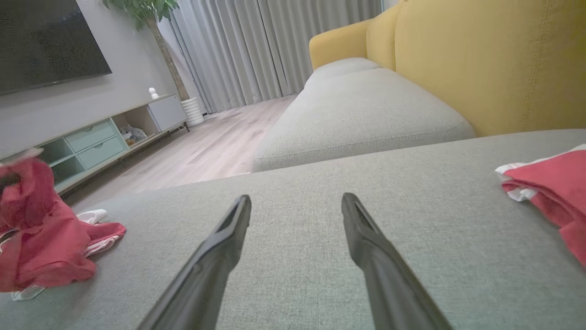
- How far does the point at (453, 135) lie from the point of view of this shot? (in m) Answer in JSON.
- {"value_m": 0.482}
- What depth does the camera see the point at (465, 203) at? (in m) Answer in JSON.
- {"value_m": 0.217}
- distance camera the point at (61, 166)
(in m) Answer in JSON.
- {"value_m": 1.677}
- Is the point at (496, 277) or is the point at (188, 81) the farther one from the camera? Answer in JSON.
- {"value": "point at (188, 81)"}
